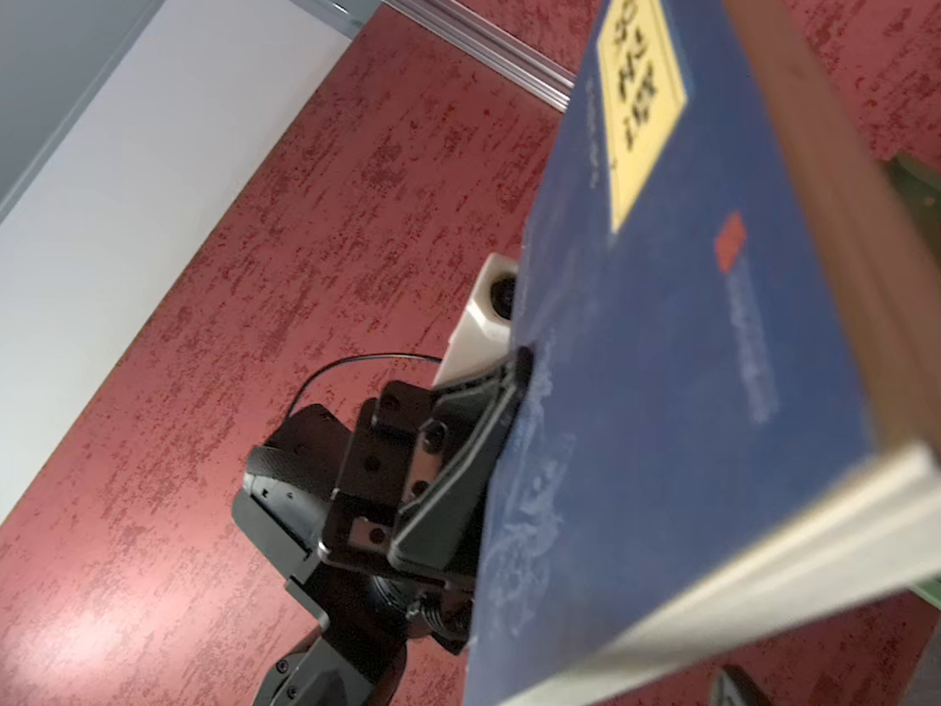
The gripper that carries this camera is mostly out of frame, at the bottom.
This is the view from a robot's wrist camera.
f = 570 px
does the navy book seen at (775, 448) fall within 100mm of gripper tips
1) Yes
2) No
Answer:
1
